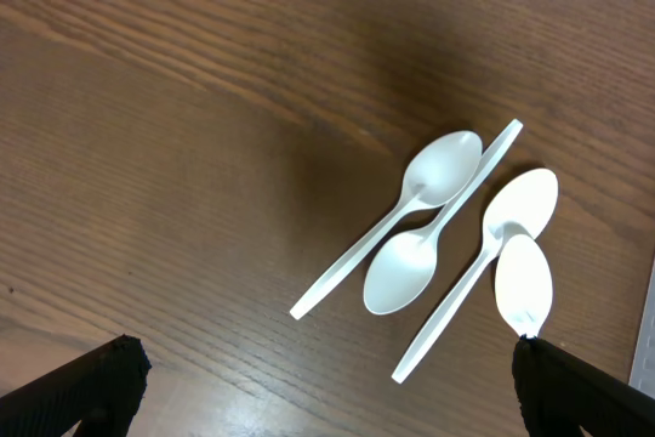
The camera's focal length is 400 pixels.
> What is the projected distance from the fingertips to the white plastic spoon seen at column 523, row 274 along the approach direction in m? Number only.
0.141
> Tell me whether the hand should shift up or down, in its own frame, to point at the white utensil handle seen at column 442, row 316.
down
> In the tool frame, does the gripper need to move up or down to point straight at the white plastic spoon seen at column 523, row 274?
down
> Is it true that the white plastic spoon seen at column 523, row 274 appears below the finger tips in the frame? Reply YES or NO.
NO
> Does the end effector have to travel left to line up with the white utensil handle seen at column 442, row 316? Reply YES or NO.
NO
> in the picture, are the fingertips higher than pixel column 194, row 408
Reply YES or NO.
YES
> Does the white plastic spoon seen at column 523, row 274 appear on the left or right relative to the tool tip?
right
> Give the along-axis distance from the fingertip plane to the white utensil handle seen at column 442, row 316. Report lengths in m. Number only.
0.132
